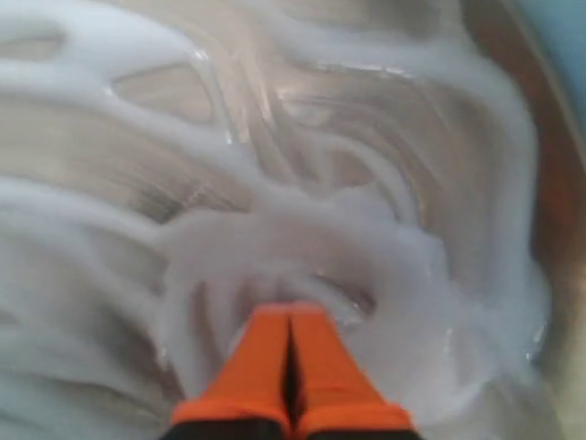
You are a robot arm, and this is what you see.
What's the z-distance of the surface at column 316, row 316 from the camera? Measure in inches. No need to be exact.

4 inches

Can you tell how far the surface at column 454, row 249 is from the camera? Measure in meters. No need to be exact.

0.13 meters

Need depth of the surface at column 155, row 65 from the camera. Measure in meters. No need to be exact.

0.11 meters

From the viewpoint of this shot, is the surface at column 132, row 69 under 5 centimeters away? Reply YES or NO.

NO

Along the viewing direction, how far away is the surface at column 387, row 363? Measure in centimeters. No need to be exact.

13 centimeters

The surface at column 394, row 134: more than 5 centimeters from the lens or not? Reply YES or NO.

YES

